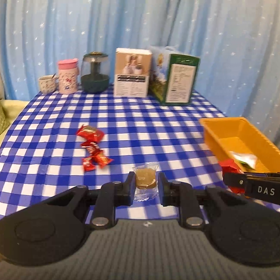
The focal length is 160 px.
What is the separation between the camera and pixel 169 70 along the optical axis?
0.504 meters

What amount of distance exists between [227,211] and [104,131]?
402mm

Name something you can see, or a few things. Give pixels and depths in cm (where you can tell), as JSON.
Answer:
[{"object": "pink cup", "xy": [68, 76], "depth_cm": 57.0}, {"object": "dark jar", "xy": [95, 73], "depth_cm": 60.1}, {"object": "checked worktop", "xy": [130, 120], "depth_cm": 48.9}, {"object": "clear-wrapped brown biscuit", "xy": [145, 180]}]

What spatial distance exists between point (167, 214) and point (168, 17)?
85.6cm

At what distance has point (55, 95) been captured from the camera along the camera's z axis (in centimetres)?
58.6

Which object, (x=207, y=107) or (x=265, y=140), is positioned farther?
(x=207, y=107)

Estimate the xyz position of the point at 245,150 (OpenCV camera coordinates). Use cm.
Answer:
(33.4, 3.7, 43.1)

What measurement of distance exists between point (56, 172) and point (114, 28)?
0.777 m

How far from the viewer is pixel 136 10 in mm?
656

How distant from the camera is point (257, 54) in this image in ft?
2.283

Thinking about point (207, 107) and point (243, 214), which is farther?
point (207, 107)

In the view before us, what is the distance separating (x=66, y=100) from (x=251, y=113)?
1.135 m

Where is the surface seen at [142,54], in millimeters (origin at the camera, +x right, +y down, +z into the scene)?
(6, -311, 531)

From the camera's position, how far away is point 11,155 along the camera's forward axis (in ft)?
1.024

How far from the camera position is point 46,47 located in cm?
75.0

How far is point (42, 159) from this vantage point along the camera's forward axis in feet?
1.064

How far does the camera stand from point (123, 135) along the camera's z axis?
0.429 m

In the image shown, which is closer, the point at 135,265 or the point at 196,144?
the point at 135,265
